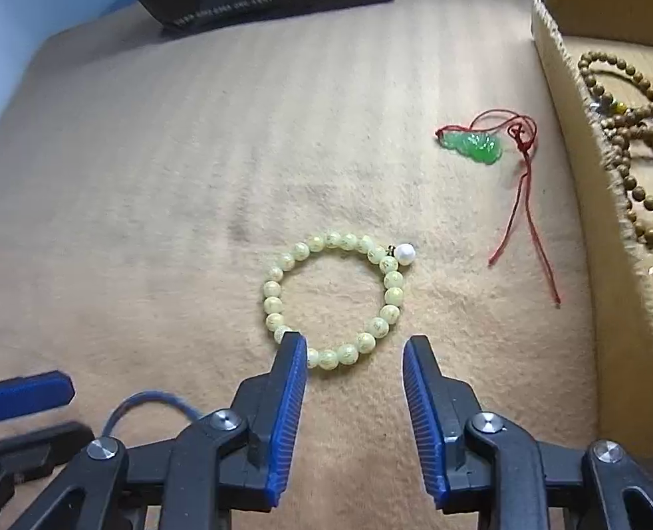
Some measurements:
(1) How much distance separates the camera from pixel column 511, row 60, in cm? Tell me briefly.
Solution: Pixel column 511, row 60 sits 21.3 centimeters from the camera.
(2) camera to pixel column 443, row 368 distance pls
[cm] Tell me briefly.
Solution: Pixel column 443, row 368 lies at roughly 14.6 centimeters from the camera.
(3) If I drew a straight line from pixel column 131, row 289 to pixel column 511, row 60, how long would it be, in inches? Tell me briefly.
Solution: Pixel column 131, row 289 and pixel column 511, row 60 are 10.3 inches apart.
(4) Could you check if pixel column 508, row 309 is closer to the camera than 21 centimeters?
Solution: yes
